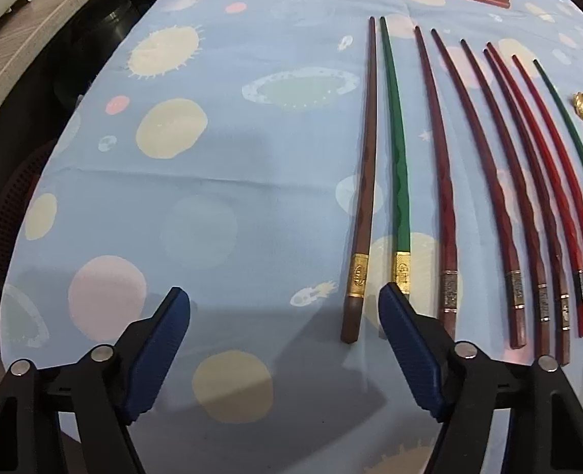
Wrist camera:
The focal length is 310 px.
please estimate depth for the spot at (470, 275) Approximately 14 cm
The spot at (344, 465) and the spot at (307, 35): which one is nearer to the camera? The spot at (344, 465)
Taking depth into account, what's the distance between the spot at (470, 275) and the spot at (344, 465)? Approximately 11 cm
